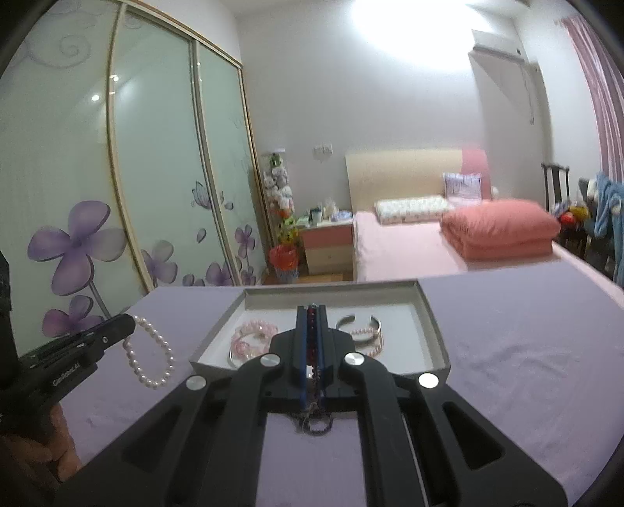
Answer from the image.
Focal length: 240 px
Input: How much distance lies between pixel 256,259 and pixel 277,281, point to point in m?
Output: 0.28 meters
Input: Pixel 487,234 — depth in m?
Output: 0.95 meters
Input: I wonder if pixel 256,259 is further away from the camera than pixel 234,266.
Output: yes
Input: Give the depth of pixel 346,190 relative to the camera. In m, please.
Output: 2.21 meters
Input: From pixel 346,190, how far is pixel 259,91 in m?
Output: 1.37 meters
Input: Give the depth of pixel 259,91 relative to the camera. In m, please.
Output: 1.97 meters
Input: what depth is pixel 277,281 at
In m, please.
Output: 2.20 meters
